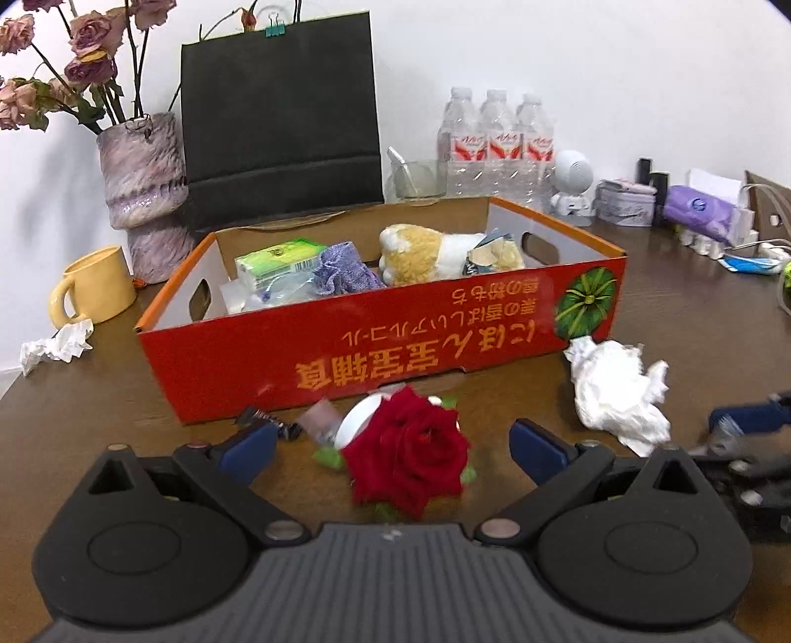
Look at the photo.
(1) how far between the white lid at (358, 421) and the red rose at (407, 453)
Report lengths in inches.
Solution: Looks like 1.0 in.
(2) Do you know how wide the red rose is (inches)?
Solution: About 2.1 in.
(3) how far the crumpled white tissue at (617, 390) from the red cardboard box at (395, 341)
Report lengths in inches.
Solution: Straight line: 5.2 in.
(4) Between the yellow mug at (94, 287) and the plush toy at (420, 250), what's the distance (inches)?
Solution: About 15.5 in apart.
